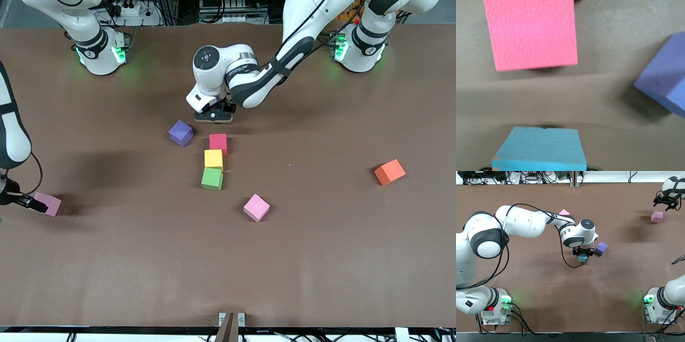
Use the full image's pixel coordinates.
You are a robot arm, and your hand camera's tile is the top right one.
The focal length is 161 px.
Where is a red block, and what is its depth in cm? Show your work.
Location: (532, 33)
Opposite edges: (490, 35), (575, 30)
Size in pixels = sqrt((575 - 490)^2 + (35 - 30)^2) = 85 px
Physical size: about 5.7 cm
Depth = focal length * physical size / size in pixels = 161 * 5.7 / 85 = 10.8 cm
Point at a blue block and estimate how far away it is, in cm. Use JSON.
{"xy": [540, 150], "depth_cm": 11.4}
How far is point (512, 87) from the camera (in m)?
0.176
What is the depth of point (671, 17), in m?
0.155
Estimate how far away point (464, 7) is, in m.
0.157
